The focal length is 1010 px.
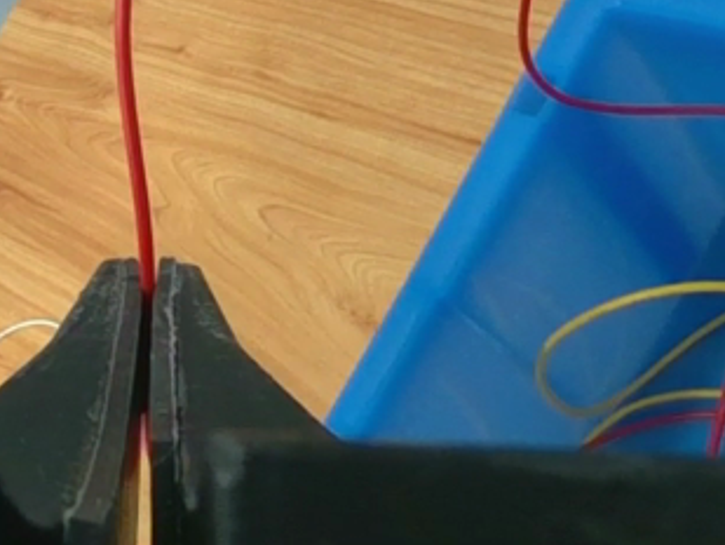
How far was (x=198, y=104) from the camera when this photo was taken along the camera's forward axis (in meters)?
0.459

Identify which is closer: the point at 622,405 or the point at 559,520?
the point at 559,520

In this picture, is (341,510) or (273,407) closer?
(341,510)

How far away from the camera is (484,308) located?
9.76 inches

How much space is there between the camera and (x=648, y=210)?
0.948ft

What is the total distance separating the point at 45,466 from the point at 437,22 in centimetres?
35.9

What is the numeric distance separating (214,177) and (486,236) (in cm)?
22.0

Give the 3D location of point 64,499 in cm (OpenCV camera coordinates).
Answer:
(-1.9, 1.5, 6.4)

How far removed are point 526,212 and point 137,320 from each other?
0.148 m

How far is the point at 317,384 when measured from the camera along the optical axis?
37.6 cm

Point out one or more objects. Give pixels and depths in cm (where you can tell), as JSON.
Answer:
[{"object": "red cable", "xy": [127, 59]}, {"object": "blue bin", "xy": [470, 219], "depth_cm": 23.9}]

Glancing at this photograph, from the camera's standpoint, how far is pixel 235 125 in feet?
1.457

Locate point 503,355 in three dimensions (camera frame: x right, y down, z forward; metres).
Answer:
(0.032, 0.020, 0.261)

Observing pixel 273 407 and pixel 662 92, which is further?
pixel 662 92

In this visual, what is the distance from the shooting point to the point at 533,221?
25.0 centimetres

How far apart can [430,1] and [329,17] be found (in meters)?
0.048

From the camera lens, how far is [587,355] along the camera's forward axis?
29.4 cm

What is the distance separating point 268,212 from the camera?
41.7cm
